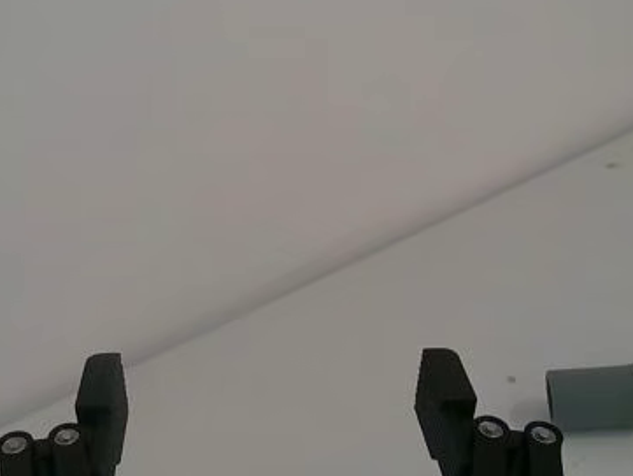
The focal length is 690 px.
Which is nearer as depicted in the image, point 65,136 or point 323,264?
point 65,136

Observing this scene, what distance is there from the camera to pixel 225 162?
16.29 inches

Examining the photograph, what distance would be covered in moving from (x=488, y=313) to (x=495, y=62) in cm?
19.5

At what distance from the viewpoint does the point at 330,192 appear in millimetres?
469

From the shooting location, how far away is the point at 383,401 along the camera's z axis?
0.37 metres

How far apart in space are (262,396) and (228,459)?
5.1 centimetres

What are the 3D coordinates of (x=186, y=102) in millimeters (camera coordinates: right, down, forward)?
(-73, -75, 385)

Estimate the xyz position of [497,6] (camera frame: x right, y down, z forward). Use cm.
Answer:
(12.1, -15.6, 49.4)

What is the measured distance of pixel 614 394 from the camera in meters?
0.30

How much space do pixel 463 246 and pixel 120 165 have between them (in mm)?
240

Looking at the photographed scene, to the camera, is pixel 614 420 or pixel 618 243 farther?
pixel 618 243

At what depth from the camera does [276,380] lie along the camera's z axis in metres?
0.40

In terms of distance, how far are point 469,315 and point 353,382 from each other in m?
0.08

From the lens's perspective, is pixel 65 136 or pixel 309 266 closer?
pixel 65 136

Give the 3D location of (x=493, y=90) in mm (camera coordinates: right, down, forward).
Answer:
(126, -105, 521)

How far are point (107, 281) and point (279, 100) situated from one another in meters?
0.15

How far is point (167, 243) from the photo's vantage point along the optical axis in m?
0.41

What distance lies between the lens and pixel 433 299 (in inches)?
17.22

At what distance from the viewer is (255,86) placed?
40.7cm

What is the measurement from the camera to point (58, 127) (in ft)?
1.14

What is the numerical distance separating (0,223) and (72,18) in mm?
110
